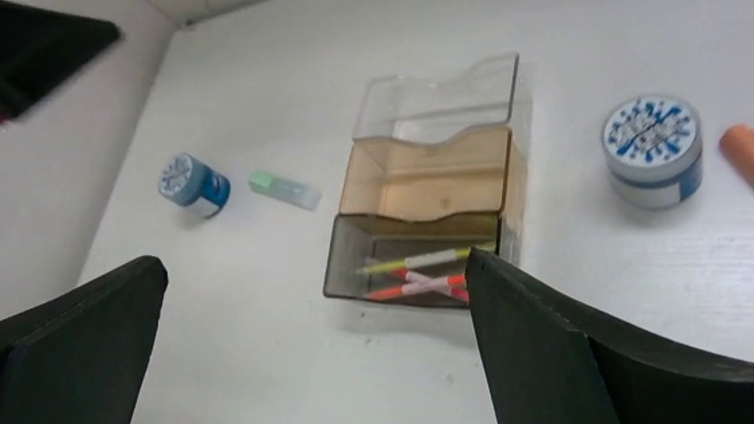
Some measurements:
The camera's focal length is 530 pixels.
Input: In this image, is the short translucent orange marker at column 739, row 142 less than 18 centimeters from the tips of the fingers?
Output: No.
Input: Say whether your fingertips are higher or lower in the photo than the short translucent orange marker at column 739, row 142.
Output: Lower.
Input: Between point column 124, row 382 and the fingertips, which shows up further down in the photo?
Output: Point column 124, row 382.
